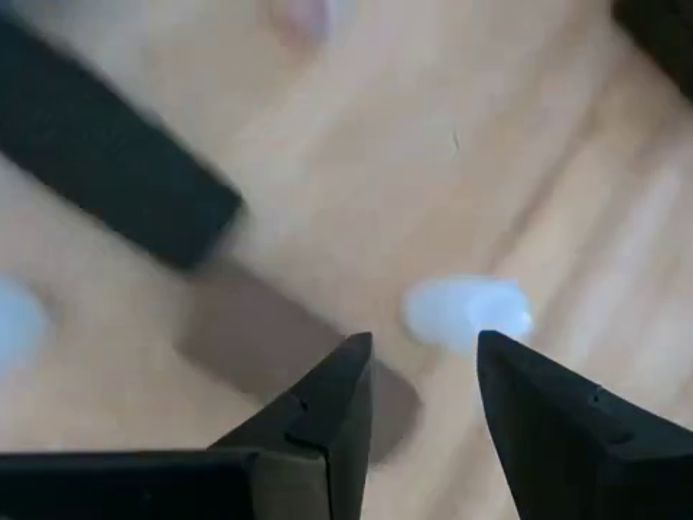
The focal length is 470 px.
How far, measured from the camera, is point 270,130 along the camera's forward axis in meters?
0.218

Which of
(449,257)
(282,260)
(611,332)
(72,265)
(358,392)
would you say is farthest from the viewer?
(611,332)

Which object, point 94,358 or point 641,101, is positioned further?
point 641,101

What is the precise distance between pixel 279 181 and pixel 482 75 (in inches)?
5.28

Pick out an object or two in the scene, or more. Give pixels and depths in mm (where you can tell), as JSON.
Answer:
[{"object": "black tube", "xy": [77, 145], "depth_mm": 178}, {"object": "white bottle", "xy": [467, 306]}]

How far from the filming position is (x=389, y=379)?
233mm

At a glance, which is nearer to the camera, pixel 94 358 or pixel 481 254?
pixel 94 358

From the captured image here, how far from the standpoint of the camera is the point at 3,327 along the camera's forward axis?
0.595ft

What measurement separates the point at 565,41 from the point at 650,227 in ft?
0.447

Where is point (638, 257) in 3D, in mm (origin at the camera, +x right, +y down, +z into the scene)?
(196, -2, 297)

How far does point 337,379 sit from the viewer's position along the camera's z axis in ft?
0.260

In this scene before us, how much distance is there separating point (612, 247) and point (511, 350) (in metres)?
0.245

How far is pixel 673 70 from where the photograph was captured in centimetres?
30.6

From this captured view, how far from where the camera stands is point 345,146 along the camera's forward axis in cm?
23.0

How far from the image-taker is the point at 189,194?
0.189m

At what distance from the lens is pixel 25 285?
18.4 cm

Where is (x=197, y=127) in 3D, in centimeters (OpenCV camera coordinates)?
(-6.4, -5.7, 20.7)

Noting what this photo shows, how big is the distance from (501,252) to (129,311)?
0.189m
